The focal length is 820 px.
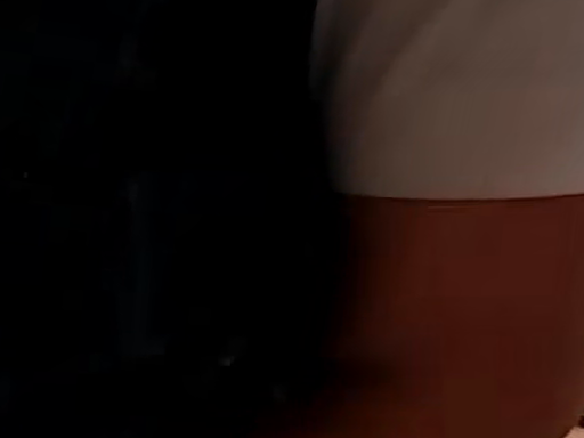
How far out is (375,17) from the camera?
7.44 inches

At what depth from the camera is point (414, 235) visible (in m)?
0.198

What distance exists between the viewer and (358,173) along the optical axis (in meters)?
0.198

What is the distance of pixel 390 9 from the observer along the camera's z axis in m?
0.187

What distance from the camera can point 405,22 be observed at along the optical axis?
18.5 centimetres

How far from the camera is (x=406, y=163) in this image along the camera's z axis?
192mm
